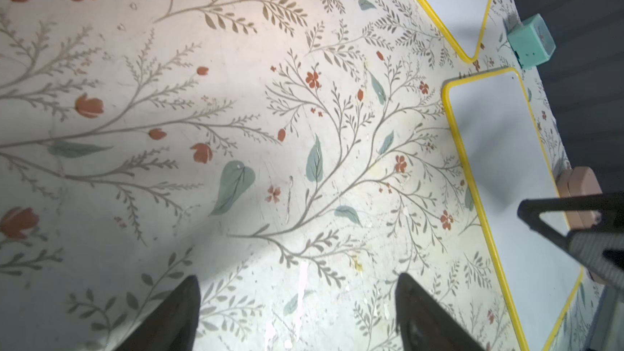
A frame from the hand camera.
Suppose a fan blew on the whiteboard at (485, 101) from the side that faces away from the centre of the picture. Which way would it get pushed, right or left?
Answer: left
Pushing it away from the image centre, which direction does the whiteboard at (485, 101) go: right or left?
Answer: right
